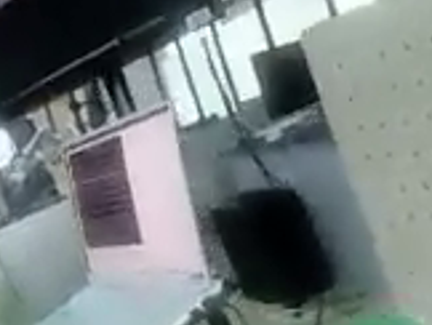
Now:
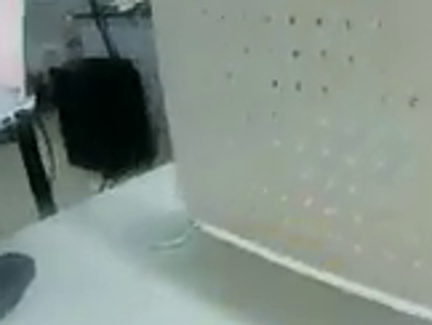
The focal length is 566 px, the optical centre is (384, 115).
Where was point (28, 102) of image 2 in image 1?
[213, 287]
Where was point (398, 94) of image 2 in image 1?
out of view
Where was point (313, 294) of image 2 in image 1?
out of view
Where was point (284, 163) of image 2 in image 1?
out of view
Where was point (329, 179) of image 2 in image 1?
out of view
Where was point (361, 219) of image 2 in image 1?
out of view
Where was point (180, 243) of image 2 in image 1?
out of view
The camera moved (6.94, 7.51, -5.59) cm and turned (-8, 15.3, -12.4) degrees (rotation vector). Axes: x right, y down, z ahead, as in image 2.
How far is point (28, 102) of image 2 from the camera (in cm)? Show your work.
Same point in image 1: (213, 287)
Lens distortion: too large to triangulate
Estimated depth ~ 65.9 cm
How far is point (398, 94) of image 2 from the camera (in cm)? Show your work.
Same point in image 1: out of view, so can't triangulate
Estimated depth ~ 38.3 cm
